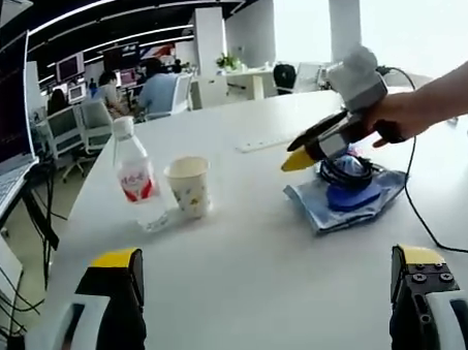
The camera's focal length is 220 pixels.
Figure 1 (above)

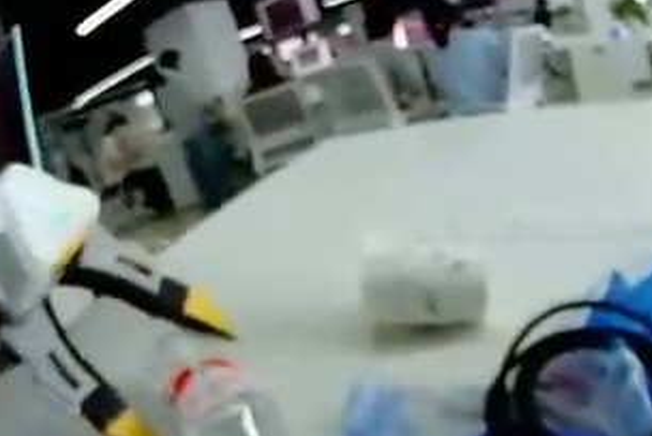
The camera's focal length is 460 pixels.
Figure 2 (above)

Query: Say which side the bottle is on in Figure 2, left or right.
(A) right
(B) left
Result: (B)
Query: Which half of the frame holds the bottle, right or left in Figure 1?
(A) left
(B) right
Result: (A)
